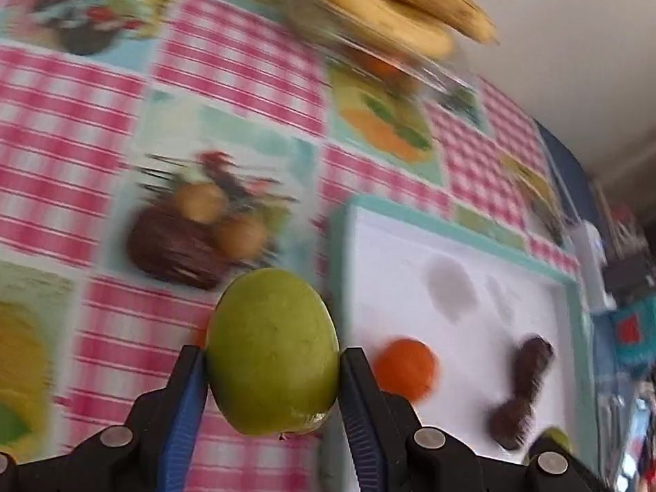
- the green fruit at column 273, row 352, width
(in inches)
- Around 1.4 inches
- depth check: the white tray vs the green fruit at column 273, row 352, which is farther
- The white tray
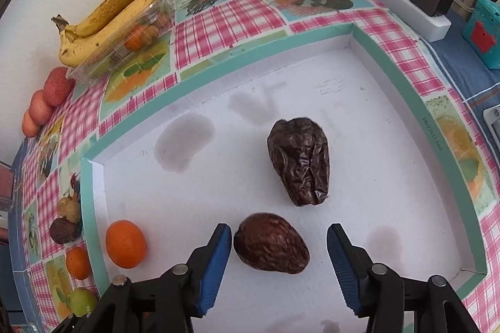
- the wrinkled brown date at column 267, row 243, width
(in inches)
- Around 1.7 inches
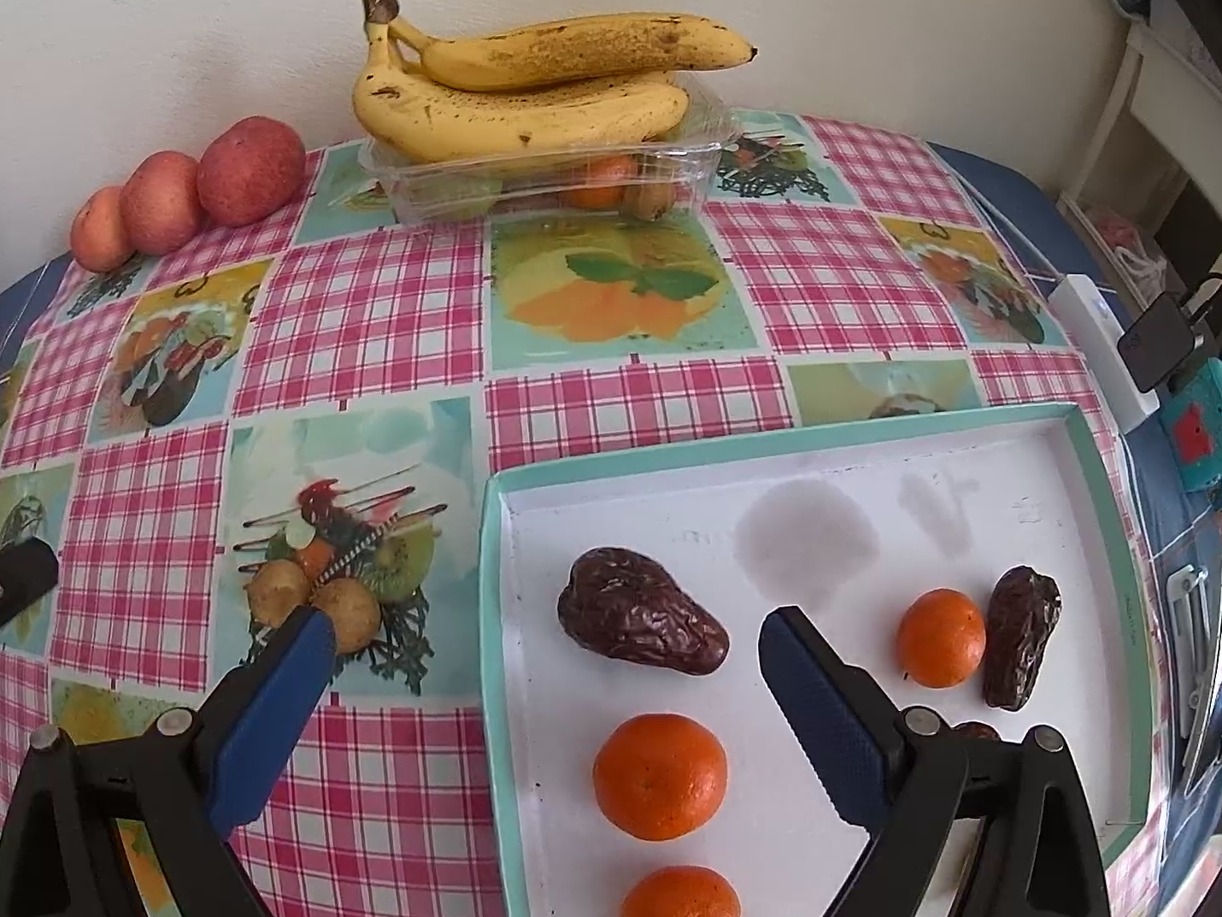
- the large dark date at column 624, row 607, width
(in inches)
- Around 1.2 inches
